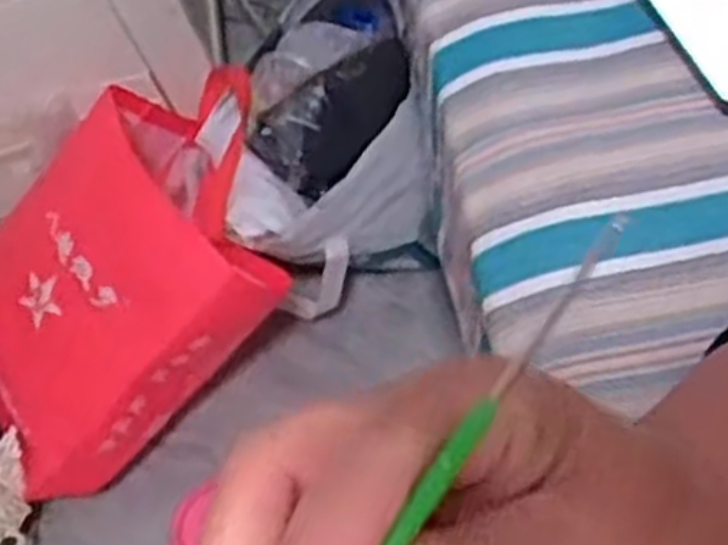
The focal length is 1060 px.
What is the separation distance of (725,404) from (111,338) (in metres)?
0.834

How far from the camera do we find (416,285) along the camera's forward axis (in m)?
1.239

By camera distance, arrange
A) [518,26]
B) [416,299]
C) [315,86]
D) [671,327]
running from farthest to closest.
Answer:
[416,299], [315,86], [518,26], [671,327]

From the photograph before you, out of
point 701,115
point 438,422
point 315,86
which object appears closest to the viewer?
point 438,422

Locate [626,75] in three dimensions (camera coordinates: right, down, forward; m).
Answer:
(0.180, -0.136, 0.712)

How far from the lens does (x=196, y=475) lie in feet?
3.932

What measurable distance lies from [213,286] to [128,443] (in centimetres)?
19.5

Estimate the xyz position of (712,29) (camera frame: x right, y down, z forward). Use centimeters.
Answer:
(24.8, -17.4, 72.8)

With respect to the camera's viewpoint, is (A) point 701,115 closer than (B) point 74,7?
Yes

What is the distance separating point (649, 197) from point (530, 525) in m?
0.483

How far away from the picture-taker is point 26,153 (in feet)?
3.916

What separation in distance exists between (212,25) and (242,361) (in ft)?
1.712

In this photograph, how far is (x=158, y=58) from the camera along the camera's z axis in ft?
3.662

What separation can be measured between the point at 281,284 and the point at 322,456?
2.815 ft

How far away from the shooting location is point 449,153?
0.738 meters

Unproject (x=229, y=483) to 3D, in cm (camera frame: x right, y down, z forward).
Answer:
(-2.6, 4.2, 22.1)

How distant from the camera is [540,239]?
0.677 m

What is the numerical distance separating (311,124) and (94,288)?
262 mm

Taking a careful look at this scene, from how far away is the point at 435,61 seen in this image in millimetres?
773

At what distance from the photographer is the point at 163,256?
102.6 cm

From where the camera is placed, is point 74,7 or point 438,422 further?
point 74,7

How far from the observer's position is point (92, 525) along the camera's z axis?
1.167 meters

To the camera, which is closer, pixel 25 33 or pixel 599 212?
pixel 599 212
